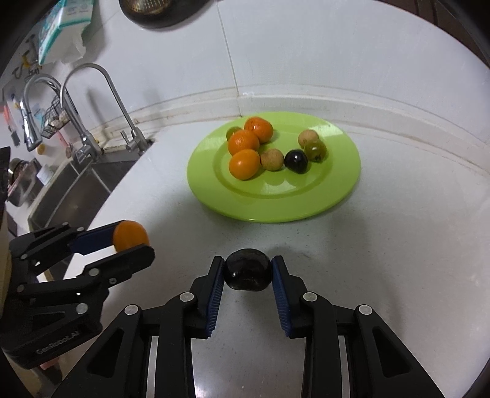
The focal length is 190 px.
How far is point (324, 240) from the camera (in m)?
0.162
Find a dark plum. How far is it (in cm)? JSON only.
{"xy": [248, 269], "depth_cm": 10.5}
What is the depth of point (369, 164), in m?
0.210
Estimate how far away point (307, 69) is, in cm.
23.7
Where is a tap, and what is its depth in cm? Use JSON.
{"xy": [118, 98], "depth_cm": 26.5}
